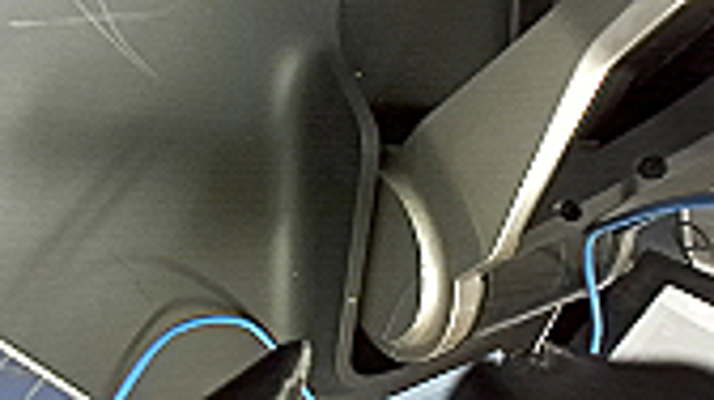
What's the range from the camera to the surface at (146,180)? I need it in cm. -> roughly 18.5 cm
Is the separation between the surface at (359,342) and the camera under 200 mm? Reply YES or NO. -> NO
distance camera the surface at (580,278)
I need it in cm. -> roughly 23.4 cm
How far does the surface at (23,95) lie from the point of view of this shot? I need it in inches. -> roughly 6.1 in
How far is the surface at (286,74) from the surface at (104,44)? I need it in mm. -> roughly 82 mm
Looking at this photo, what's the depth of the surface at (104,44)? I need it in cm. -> roughly 16.3 cm
